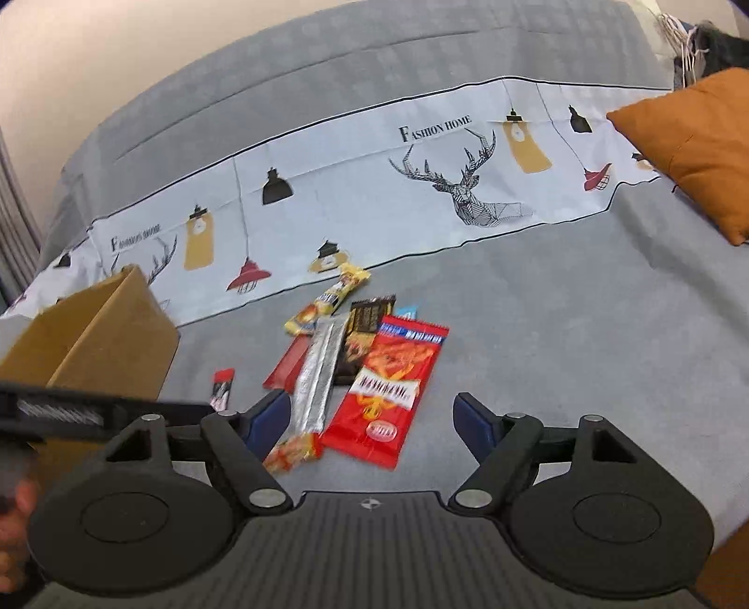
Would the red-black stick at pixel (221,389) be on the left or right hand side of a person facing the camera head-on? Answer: right
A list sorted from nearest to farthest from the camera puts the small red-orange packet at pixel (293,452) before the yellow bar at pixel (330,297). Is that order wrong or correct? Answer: correct
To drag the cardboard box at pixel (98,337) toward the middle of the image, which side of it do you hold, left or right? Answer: right
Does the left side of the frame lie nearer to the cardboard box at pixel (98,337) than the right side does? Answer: yes
